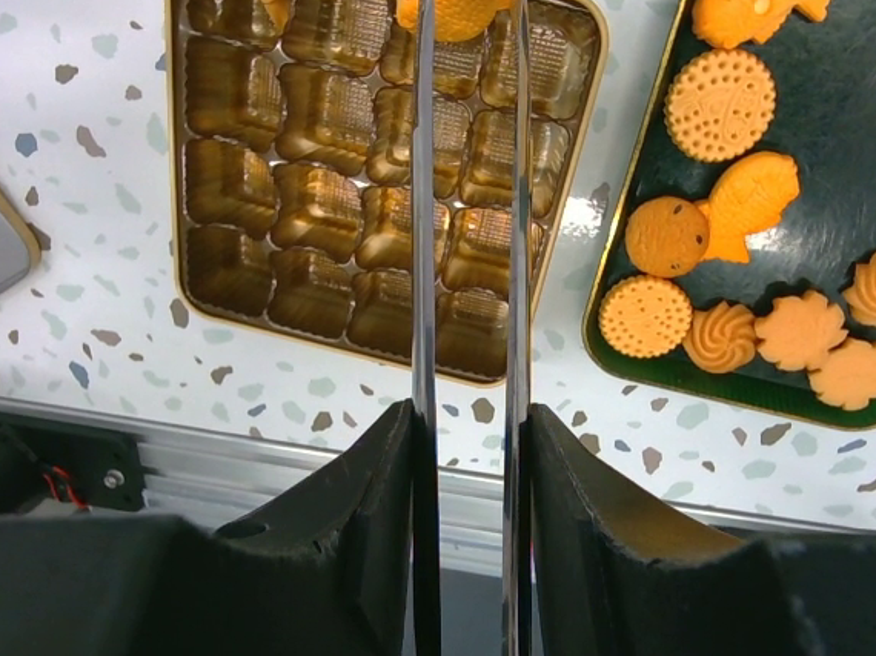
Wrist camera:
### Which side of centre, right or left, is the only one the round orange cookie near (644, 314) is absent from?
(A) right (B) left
B

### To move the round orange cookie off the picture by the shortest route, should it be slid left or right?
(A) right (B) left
A

